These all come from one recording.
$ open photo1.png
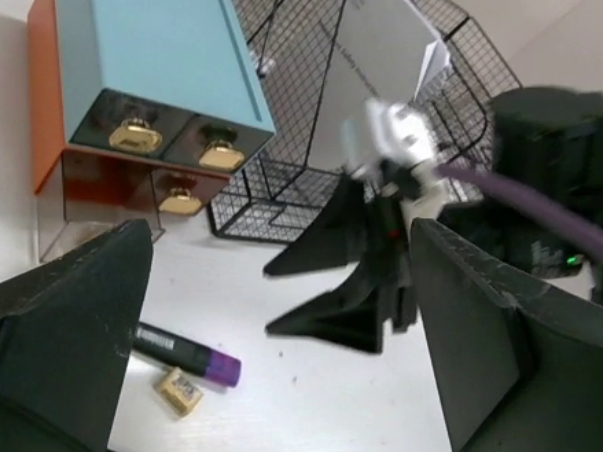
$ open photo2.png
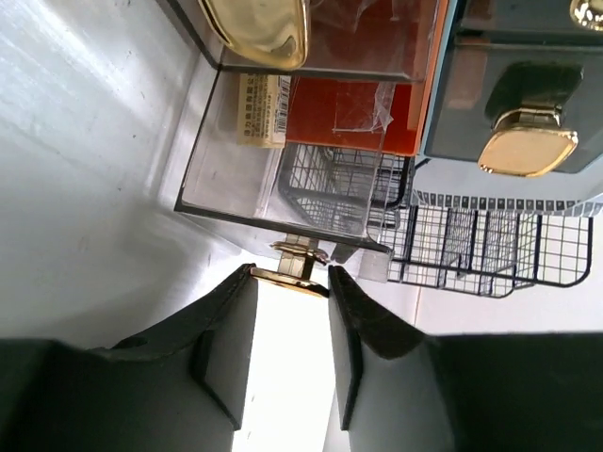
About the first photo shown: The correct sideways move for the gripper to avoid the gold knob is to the right.
